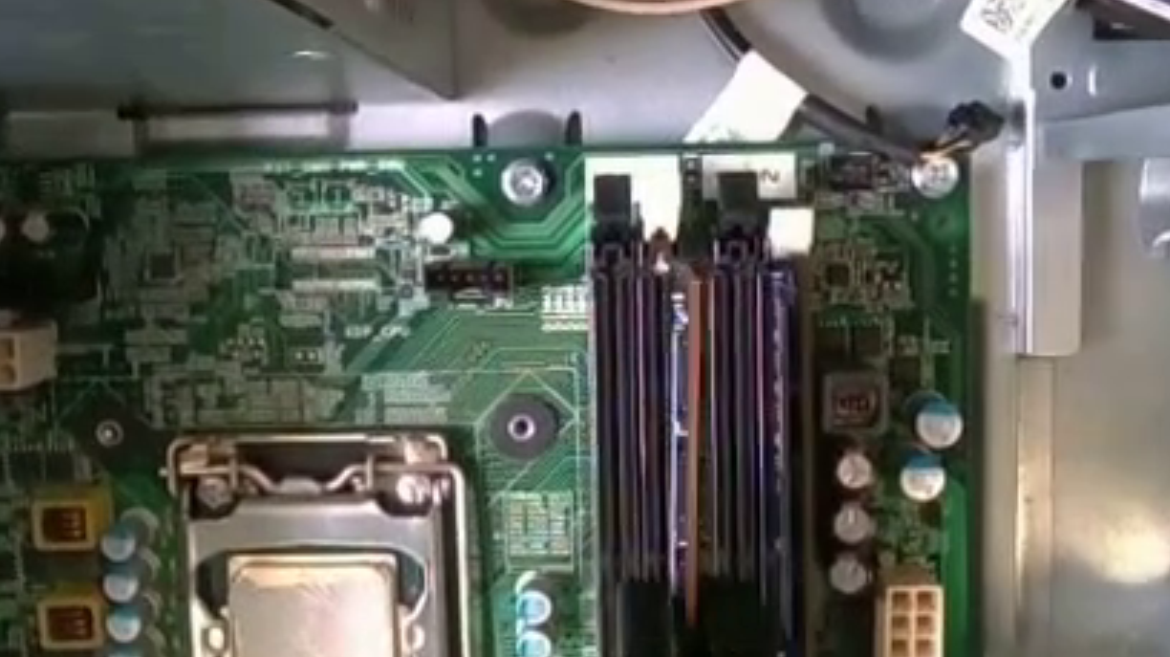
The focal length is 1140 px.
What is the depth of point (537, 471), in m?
0.205
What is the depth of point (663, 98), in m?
0.208
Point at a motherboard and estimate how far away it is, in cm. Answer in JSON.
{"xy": [101, 477], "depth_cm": 20.5}
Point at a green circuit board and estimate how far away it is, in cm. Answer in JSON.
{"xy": [216, 291], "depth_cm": 20.3}
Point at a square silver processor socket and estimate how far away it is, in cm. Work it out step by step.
Location: (314, 618)
Endpoints: (229, 646), (399, 641)
Apparent size = √((399 - 229)² + (646 - 641)²) = 170 px
Physical size ≈ 3.1 cm
Depth = focal length × physical size / apparent size = 1140 × 3.1 / 170 = 20.8 cm
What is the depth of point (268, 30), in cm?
11.5
